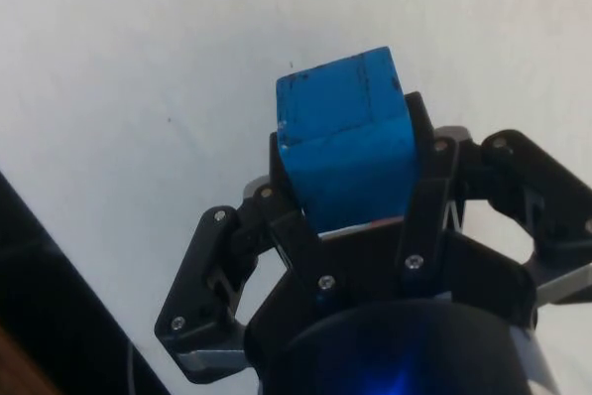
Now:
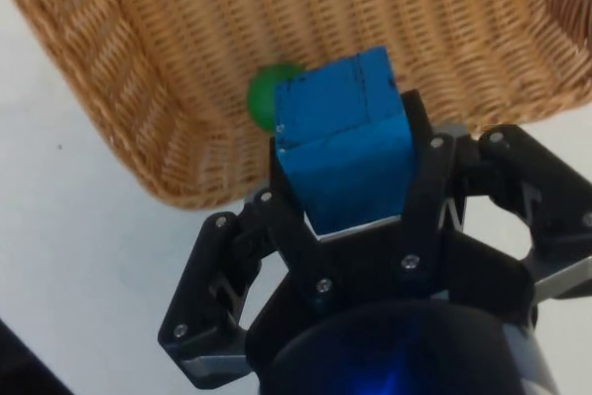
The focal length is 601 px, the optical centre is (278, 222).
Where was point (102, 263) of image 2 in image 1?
[74, 48]
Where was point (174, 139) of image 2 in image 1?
out of view
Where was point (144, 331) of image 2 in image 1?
[119, 146]
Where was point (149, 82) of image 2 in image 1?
out of view
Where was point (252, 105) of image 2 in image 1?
out of view
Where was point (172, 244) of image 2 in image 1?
[154, 27]
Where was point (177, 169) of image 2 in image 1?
out of view
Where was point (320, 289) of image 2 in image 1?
moved
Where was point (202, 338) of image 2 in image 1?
moved
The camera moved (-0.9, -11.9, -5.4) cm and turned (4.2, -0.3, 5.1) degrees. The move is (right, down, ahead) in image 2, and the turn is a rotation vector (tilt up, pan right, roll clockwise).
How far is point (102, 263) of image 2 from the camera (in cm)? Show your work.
Same point in image 1: (74, 48)
Lens distortion: small
Corrected for the turn = (74, 48) rotated by (-4.2, 0.3, -5.1) degrees = (69, 113)
Shift in y = 113 - 263 = -150 px
Pixels from centre = 113 - 222 = -109 px
Depth = (focal length * move down - pixels from centre * move ahead) / shift = (601 * (-11.9) - (-109) * (-5.4)) / (-150) = (-7151.9 - 588.6) / (-150) = -7740.5 / (-150) = 51.6 cm
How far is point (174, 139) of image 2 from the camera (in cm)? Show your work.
Same point in image 1: out of view, so can't triangulate
Depth: about 40.5 cm
